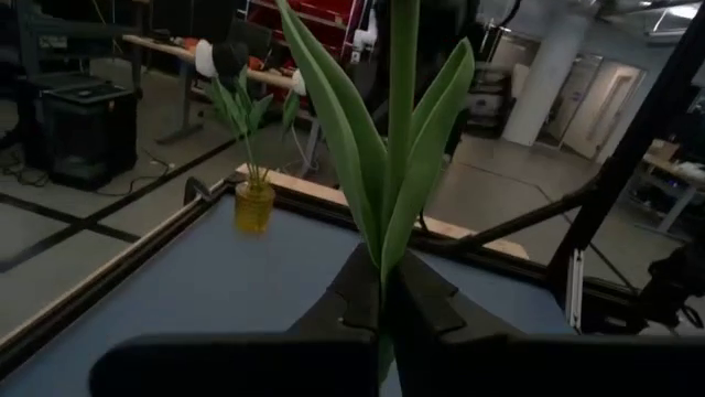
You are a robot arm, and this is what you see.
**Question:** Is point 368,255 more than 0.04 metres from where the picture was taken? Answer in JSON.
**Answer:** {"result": true}

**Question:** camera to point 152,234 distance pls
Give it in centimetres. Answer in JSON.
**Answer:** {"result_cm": 55.8}

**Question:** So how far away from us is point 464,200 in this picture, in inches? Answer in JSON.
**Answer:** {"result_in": 138.5}

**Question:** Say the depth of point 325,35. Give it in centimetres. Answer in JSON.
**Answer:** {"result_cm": 356.9}

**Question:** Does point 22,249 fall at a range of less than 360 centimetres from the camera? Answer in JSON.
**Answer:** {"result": true}

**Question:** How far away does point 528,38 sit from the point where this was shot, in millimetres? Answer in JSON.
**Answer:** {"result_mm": 4910}

